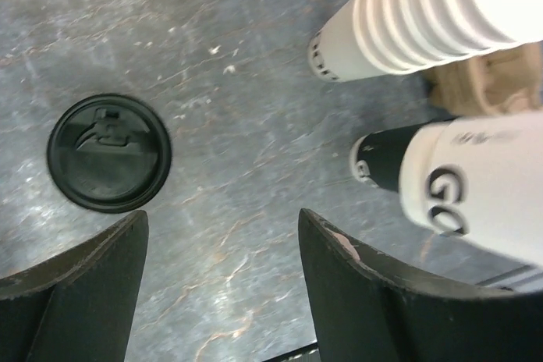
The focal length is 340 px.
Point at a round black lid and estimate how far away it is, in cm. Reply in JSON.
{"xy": [109, 151], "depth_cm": 26.6}
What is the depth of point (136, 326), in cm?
33.7
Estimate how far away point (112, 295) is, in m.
0.102
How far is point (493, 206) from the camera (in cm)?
22.2
